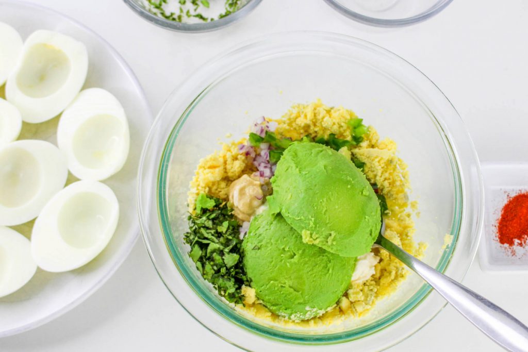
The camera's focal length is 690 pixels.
The physical length of the mashed avocado half at pixel (326, 199) comes to roughly 6.8 cm.
A gripper closing on the chopped cilantro at pixel (217, 247) needs an opening of about 3.0 cm.
End to end, the chopped cilantro at pixel (217, 247) spans about 6.3 cm.
The hard boiled egg white half at pixel (46, 75) is roughly 4.4 cm across.
